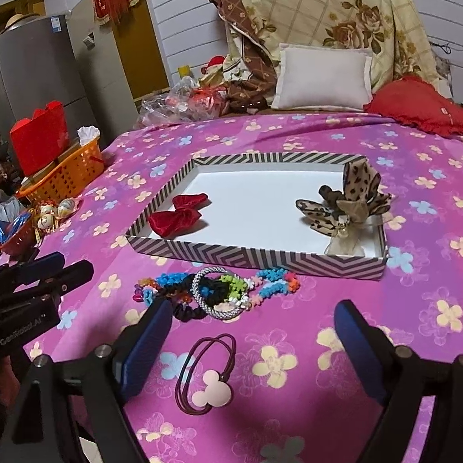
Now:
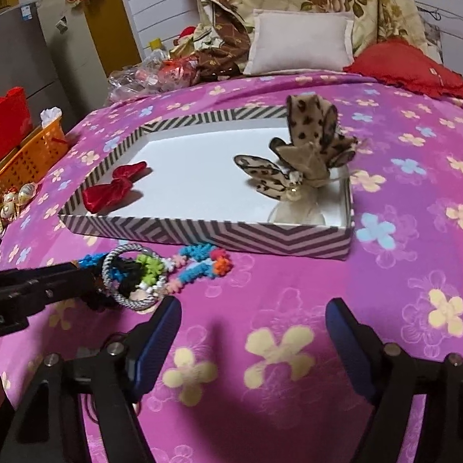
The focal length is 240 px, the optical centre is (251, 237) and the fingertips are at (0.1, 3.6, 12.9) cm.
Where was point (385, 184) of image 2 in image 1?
[405, 223]
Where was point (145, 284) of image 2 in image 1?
[234, 298]
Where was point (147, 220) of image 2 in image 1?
[232, 248]
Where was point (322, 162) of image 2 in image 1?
[366, 211]
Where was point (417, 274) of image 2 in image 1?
[429, 290]
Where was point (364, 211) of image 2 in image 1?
[391, 245]
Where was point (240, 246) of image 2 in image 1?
[306, 271]
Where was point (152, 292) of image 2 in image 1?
[240, 304]
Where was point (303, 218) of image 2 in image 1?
[349, 251]
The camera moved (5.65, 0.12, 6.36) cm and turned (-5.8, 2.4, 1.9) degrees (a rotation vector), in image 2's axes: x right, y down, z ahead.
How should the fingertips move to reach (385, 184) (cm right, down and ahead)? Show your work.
Same point in image 1: (405, 223)
Lens distortion: too large to triangulate
Depth ≈ 21.6 cm
Right of the camera ≈ 13.8 cm
Down from the camera ≈ -5.4 cm
Offset = (right, down, depth) - fingertips = (13.8, -5.4, 21.6) - (0.1, 3.6, 12.9) = (13.7, -9.0, 8.7) cm
Would the fingertips close on that exact spot? no
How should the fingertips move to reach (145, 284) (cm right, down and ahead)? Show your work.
Same point in image 1: (234, 298)
Lens distortion: too large to triangulate
Depth ≈ 16.9 cm
Right of the camera ≈ -8.1 cm
Down from the camera ≈ 3.6 cm
Offset = (right, down, depth) - fingertips = (-8.1, 3.6, 16.9) - (0.1, 3.6, 12.9) = (-8.2, 0.0, 4.0) cm
Would the fingertips close on that exact spot? no
